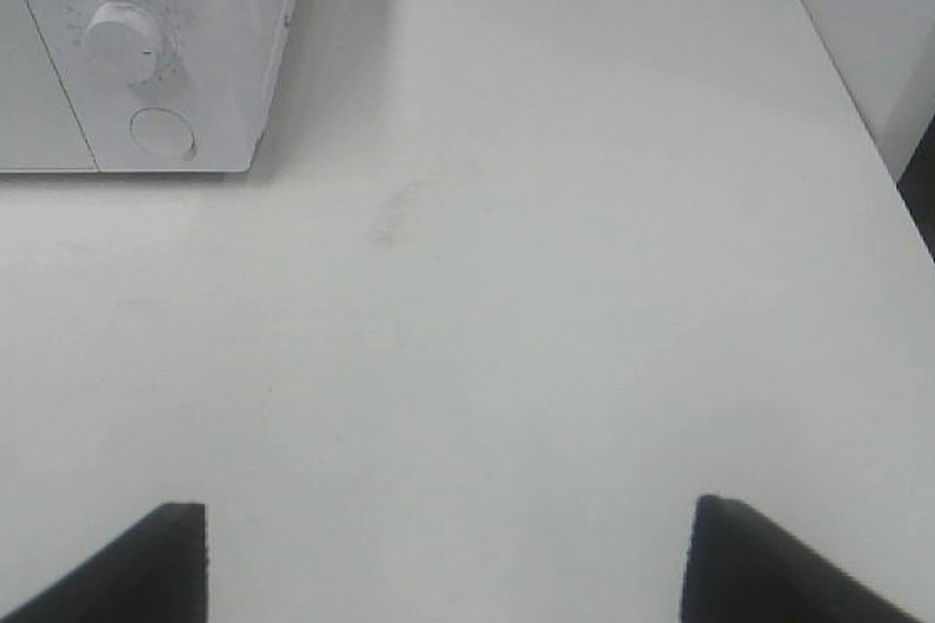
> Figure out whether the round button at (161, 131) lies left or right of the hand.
left
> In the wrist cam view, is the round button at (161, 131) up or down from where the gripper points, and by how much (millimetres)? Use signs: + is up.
14
